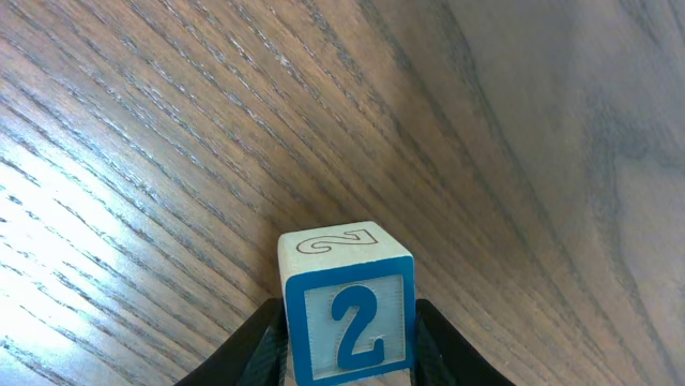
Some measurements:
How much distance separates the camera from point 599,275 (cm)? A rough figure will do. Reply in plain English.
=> Seen from the camera, point 599,275 lies at a depth of 14cm.
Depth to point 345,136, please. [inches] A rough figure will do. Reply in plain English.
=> Point 345,136 is at a depth of 4in.
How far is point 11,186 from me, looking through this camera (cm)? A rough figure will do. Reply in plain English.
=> Point 11,186 appears at a camera distance of 8cm.
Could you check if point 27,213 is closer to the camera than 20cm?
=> yes
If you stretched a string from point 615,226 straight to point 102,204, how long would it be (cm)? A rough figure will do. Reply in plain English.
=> The straight-line distance between point 615,226 and point 102,204 is 18cm.
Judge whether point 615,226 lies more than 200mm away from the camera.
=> no
